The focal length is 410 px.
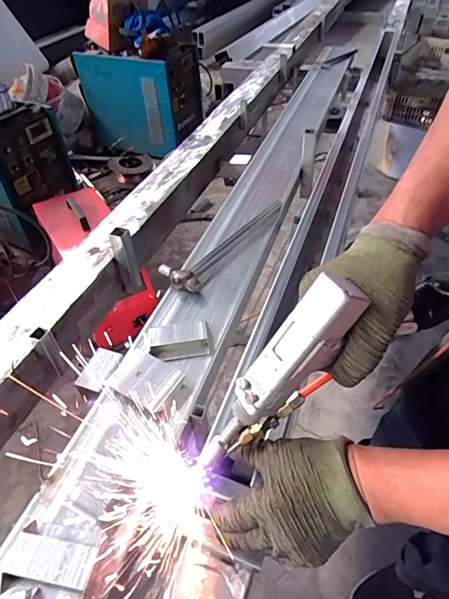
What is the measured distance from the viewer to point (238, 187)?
1.049 m

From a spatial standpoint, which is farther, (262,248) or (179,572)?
(262,248)

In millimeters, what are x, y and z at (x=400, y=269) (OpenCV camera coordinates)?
(144, -25, 333)

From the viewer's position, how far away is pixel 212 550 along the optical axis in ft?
1.510

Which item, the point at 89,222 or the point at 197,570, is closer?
the point at 197,570

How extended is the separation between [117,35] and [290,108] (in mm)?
1246

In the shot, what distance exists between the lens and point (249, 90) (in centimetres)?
140.6

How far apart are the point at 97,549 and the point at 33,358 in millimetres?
321

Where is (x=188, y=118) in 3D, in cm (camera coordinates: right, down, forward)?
(-21.9, -110.5, 245.9)

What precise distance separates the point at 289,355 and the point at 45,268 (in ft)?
5.053

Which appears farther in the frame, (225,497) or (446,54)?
(446,54)

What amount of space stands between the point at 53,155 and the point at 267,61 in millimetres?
1013

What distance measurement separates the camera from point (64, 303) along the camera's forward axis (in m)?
0.727

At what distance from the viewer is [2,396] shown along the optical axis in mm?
624

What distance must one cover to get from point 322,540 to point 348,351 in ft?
0.547

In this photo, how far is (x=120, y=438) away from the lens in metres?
0.579

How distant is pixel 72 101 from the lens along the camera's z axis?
2.398 meters

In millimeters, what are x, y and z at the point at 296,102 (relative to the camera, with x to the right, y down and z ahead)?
(257, -704, 1435)

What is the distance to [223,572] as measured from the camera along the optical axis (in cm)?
44.6

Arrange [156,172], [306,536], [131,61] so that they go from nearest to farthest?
[306,536]
[156,172]
[131,61]

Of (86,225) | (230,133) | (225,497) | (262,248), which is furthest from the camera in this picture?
(86,225)

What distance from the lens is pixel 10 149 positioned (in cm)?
158.7

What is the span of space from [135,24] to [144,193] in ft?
4.994
